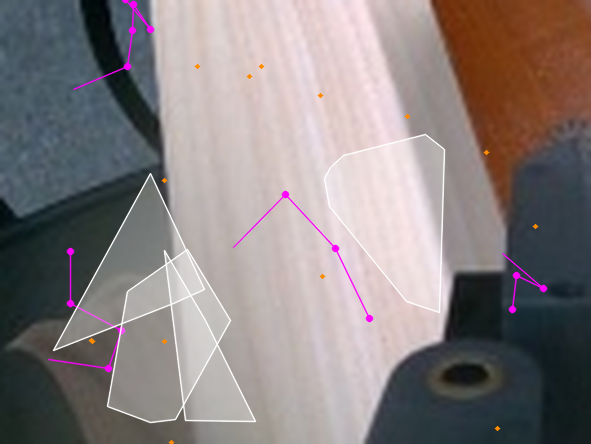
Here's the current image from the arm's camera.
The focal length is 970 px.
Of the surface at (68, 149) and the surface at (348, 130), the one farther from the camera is the surface at (68, 149).
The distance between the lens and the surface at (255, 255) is 220mm.
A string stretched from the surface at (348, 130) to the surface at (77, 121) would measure 1222mm.
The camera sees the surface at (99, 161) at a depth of 1352mm.
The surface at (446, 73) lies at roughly 221mm from the camera.
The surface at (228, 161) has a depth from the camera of 237mm.
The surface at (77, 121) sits 1407mm from the camera.
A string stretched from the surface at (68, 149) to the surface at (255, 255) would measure 1204mm.
